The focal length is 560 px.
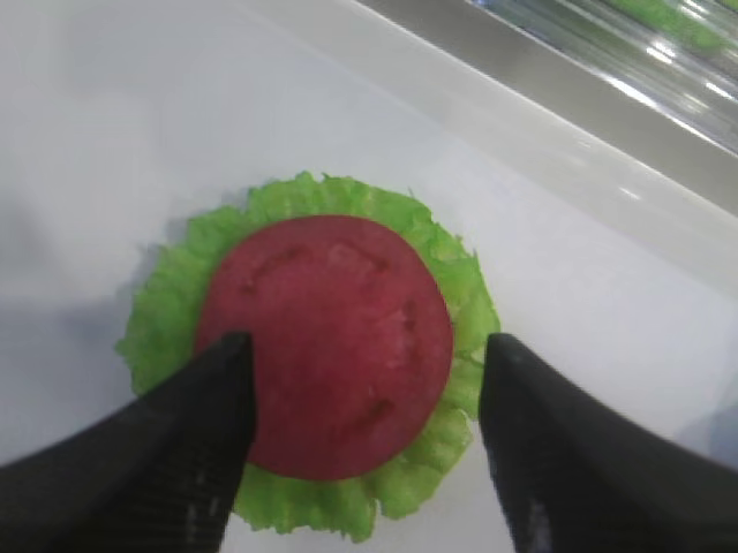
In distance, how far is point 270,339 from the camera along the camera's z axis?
158mm

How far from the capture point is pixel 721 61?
0.561ft

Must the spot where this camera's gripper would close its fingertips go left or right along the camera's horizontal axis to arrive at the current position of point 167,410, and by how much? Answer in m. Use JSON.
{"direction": "left", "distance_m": 0.031}

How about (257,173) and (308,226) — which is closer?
(308,226)

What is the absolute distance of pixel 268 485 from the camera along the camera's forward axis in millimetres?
184

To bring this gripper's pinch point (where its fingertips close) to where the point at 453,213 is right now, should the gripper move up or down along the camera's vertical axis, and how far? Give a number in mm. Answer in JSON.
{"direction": "up", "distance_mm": 42}

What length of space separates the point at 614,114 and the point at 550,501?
0.506 ft

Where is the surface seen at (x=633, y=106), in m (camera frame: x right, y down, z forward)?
(0.091, -0.053, 0.197)

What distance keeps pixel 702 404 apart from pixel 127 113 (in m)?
0.240

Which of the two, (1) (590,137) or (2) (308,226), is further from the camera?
(1) (590,137)

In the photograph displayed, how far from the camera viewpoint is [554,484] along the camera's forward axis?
94mm

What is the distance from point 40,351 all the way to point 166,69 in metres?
0.108

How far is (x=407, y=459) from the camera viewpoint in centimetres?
18.6

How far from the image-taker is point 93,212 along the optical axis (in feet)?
0.649

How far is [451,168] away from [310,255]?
0.075 m

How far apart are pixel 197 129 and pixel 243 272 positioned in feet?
0.222

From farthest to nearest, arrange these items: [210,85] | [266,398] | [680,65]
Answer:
[210,85] > [680,65] > [266,398]

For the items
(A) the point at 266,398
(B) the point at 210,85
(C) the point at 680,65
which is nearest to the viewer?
(A) the point at 266,398

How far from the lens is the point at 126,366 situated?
0.198 m

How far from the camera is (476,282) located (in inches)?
7.30

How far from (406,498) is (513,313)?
0.251ft

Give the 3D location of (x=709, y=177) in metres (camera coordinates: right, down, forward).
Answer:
(0.125, -0.030, 0.211)

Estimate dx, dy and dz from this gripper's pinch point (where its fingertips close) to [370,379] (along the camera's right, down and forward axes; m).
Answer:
(0.000, 0.009, 0.036)

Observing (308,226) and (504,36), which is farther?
(504,36)

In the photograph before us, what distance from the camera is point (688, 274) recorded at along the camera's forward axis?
0.219 m

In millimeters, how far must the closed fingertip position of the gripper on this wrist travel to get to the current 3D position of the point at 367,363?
36

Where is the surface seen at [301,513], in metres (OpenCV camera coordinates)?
(-0.023, 0.083, 0.185)
